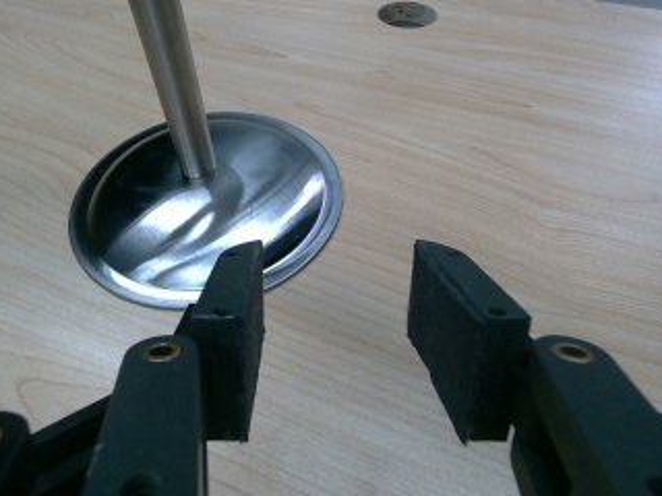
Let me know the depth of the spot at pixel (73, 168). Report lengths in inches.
10.1 inches
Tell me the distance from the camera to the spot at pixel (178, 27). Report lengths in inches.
6.8 inches
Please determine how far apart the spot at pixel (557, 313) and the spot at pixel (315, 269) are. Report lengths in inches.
4.3 inches
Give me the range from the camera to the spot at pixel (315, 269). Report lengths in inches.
8.5 inches
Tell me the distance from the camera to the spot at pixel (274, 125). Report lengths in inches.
10.9 inches
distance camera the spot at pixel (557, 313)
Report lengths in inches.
8.0 inches
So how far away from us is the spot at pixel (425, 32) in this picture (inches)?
14.3 inches
